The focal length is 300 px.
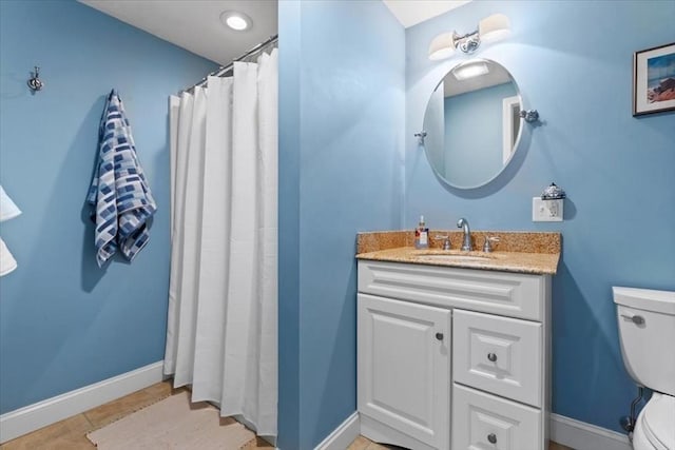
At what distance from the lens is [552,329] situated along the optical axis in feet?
4.75

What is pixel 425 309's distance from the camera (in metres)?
1.25

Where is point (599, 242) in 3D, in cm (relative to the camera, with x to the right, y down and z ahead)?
(119, 8, 135)

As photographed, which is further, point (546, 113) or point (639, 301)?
point (546, 113)

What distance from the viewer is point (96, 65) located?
1697mm

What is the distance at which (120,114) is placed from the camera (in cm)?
170

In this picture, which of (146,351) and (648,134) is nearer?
(648,134)

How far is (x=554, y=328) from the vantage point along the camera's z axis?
1.46 metres

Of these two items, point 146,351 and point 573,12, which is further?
point 146,351

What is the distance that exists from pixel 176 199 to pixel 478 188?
186cm

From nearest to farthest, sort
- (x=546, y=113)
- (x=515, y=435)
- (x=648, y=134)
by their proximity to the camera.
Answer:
(x=515, y=435)
(x=648, y=134)
(x=546, y=113)

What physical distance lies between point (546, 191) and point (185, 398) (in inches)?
89.1

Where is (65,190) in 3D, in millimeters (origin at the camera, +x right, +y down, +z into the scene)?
(-1453, -186, 1602)

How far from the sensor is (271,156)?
4.55 feet

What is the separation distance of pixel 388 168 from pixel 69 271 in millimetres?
1859

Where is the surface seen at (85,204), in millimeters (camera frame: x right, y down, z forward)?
(-1399, -111, 1665)

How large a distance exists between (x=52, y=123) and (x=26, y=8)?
0.54 metres

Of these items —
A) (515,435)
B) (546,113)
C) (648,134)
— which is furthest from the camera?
(546,113)

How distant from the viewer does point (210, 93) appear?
5.41ft

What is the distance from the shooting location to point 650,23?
1265mm

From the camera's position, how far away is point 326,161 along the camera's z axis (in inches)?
51.6

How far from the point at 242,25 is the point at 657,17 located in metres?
2.04

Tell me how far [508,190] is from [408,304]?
85cm
